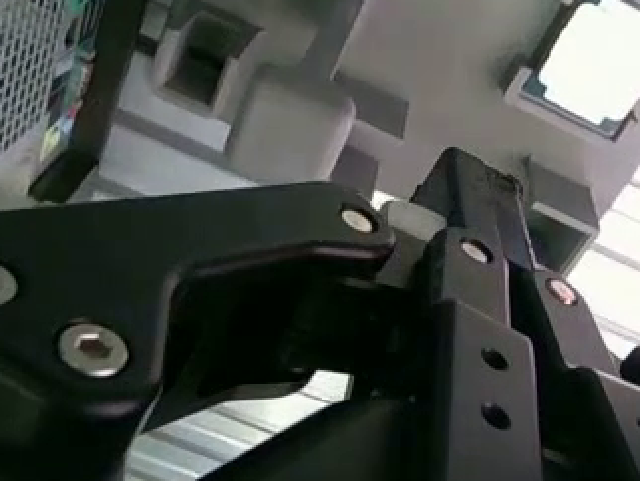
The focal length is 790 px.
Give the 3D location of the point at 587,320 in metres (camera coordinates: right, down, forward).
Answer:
(0.041, 0.012, 0.118)

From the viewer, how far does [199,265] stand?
0.090 m

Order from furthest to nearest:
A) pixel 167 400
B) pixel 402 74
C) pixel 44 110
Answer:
pixel 402 74
pixel 44 110
pixel 167 400

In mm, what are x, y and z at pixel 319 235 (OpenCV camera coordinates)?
(0, -1, 105)

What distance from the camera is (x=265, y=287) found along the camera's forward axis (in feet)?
0.331

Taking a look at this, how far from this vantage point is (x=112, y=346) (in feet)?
0.244

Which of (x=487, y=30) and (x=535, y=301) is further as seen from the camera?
(x=487, y=30)

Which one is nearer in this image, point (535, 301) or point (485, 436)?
point (485, 436)

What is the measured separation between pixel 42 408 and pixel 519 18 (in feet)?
0.964

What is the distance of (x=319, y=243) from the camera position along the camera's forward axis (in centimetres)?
10.4

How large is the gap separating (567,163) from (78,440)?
316 mm

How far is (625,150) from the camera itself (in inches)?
13.50

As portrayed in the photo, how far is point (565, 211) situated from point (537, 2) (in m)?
0.088

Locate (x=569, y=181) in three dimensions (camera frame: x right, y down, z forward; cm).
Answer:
(11.5, -2.7, 35.1)

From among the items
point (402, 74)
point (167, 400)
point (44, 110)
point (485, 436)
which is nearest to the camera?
point (485, 436)

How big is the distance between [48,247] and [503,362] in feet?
0.170

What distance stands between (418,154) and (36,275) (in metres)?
0.293

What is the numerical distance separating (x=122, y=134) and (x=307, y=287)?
0.299 meters

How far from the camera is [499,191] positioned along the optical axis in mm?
154

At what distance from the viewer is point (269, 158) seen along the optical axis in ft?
0.708

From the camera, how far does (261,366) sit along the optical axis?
0.110 metres

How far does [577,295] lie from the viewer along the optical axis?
0.125 meters

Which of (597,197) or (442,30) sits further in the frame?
(597,197)
